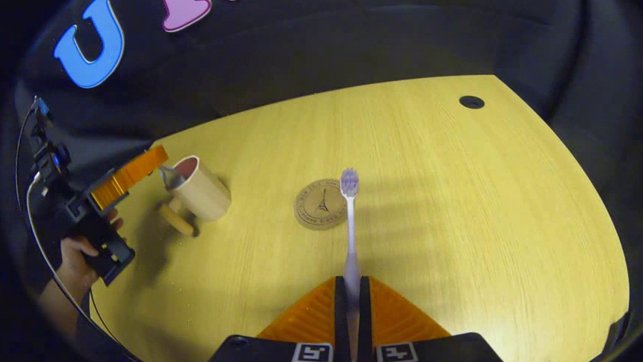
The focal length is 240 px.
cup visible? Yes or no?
Yes
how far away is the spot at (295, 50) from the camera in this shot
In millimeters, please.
430
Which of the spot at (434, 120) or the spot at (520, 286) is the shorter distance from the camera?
spot at (520, 286)
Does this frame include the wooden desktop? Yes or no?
Yes
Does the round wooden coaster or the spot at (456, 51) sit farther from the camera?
spot at (456, 51)
